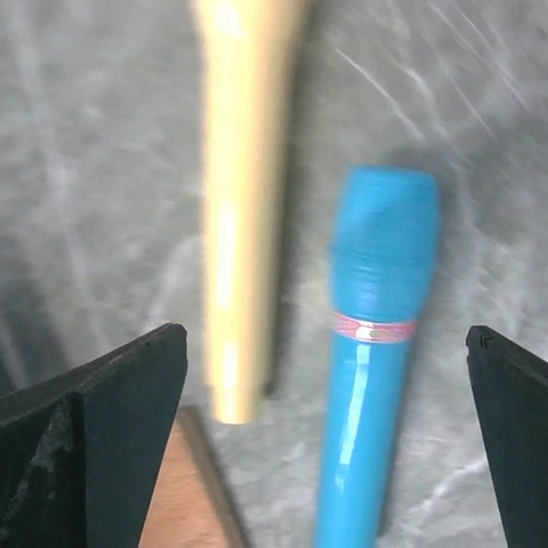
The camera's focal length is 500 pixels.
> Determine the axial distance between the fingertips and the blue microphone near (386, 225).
Estimated 56 millimeters.
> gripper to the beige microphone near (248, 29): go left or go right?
Pretty sure it's left.
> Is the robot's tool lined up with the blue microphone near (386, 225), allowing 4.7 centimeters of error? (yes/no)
Yes
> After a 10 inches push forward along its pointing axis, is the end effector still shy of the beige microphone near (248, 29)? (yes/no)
No
